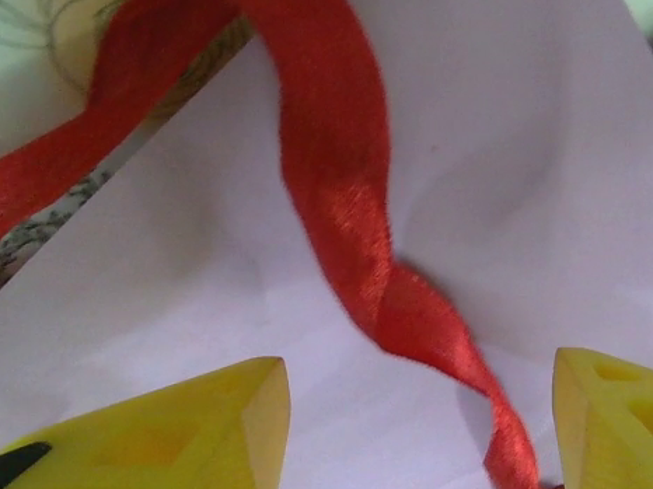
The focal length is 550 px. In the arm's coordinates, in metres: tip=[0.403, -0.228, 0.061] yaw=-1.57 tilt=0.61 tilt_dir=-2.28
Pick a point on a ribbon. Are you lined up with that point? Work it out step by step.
Ribbon: pixel (331, 136)
Going straight down, the gripper lands at: (369, 293)
Gap right in the picture ~ 0.000 m
Gap up in the picture ~ 0.033 m
Picture right, in the arm's axes = (cos(yaw), sin(yaw)) = (cos(-1.57), sin(-1.57)) = (0.001, -1.000)
Picture up, in the arm's axes = (-sin(yaw), cos(yaw)) = (1.000, 0.001)
Move = gap right * picture right + gap up * picture up = 0.000 * (0.001, -1.000) + 0.033 * (1.000, 0.001) = (0.033, 0.000) m
New position = tip + move = (0.403, -0.228) + (0.033, 0.000) = (0.436, -0.228) m
Distance to move = sqrt(0.033**2 + 0.000**2) = 0.033 m
Lined up (within 0.02 m)? 0.033 >= 0.02, so no
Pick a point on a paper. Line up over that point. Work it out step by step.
Paper: pixel (555, 149)
Going straight down, the gripper lands at: (369, 293)
Gap right in the picture ~ 0.044 m
Gap up in the picture ~ 0.014 m
Picture right, in the arm's axes = (cos(yaw), sin(yaw)) = (cos(-1.57), sin(-1.57)) = (0.001, -1.000)
Picture up, in the arm's axes = (-sin(yaw), cos(yaw)) = (1.000, 0.001)
Move = gap right * picture right + gap up * picture up = 0.044 * (0.001, -1.000) + 0.014 * (1.000, 0.001) = (0.014, -0.044) m
New position = tip + move = (0.403, -0.228) + (0.014, -0.044) = (0.417, -0.272) m
Distance to move = sqrt(0.014**2 + (-0.044)**2) = 0.046 m
Lined up already (within 0.02 m)? 0.046 >= 0.02, so no
